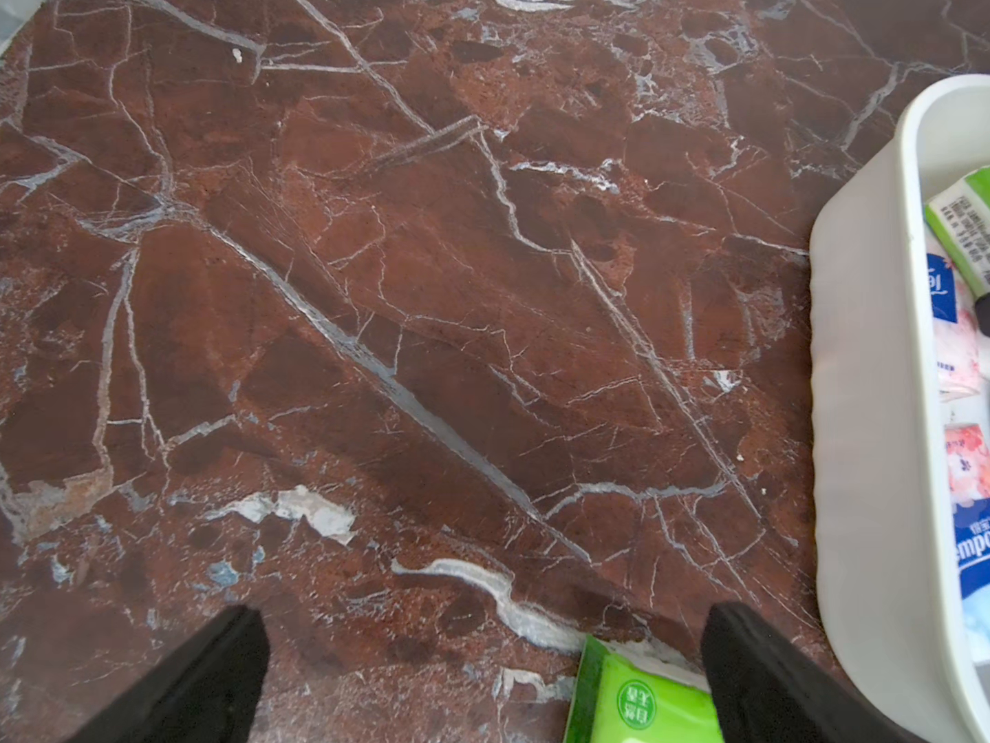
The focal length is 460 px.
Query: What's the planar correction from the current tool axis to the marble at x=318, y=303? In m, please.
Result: left: 0.072m; up: 0.019m
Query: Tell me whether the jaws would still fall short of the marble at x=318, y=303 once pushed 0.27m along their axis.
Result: no
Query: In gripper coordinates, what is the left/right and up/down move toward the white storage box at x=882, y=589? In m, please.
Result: right: 0.128m; down: 0.039m
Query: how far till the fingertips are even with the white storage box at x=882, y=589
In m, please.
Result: 0.039m
